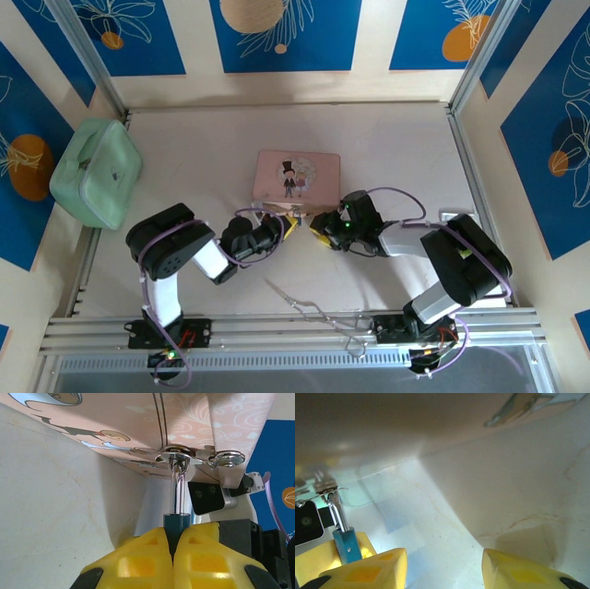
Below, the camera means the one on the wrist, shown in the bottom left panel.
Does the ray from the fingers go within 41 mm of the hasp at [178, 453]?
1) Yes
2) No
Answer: 1
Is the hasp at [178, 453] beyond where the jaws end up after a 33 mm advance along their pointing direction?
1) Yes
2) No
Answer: 2
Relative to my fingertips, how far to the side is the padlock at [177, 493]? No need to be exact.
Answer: Right 2 mm.
